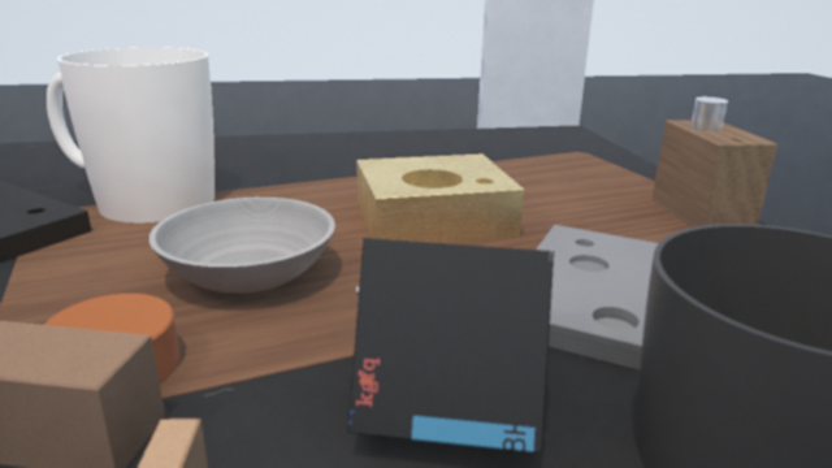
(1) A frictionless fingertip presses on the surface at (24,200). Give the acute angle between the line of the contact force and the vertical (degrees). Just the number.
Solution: 0
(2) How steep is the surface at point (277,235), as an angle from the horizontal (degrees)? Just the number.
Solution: 44
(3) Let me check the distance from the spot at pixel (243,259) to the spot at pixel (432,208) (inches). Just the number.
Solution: 5
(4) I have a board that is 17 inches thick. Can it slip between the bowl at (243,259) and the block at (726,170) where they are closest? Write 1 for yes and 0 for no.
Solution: 0
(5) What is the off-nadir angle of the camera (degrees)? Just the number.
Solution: 67
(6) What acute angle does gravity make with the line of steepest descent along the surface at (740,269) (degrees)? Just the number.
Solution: 2
